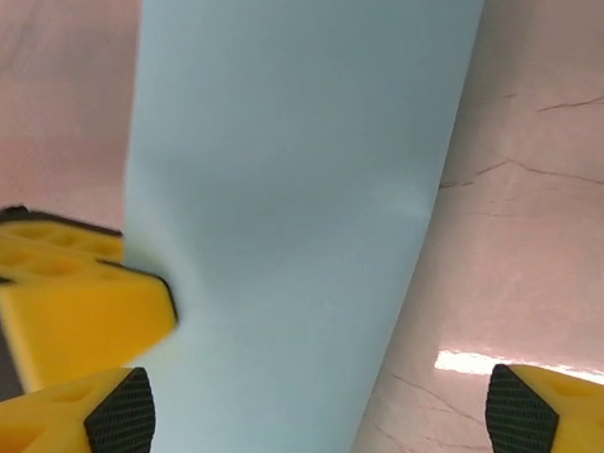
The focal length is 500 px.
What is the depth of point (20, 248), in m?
0.134
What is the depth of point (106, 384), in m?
0.080
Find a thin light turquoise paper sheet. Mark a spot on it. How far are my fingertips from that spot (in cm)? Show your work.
Where the fingertips would meet: at (318, 391), depth: about 9.3 cm
Thin light turquoise paper sheet: at (309, 22), depth: about 11.1 cm
Ahead = object depth - fingertip depth = 11.1 - 9.3 = 1.8 cm
Right of the fingertips: about -0.2 cm
Down from the fingertips: about -7.5 cm
Distance = sqrt(ahead^2 + right^2 + down^2) = sqrt(1.8^2 + (-0.2)^2 + (-7.5)^2) = 7.7 cm
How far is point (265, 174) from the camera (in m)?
0.122
